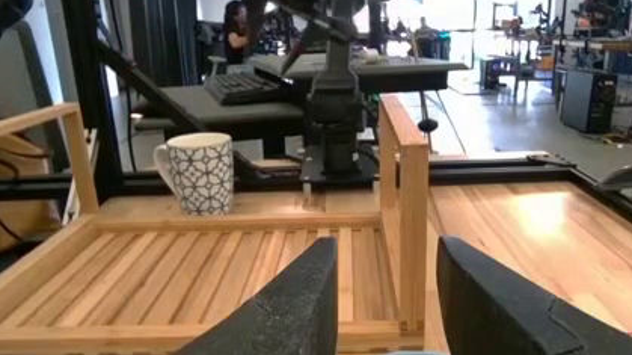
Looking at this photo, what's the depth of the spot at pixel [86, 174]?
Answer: roughly 0.57 metres
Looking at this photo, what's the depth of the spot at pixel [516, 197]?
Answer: roughly 0.68 metres
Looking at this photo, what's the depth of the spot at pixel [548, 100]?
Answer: roughly 5.24 metres
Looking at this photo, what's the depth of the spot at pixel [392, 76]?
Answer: roughly 1.22 metres
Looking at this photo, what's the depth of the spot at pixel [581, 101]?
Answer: roughly 4.45 metres
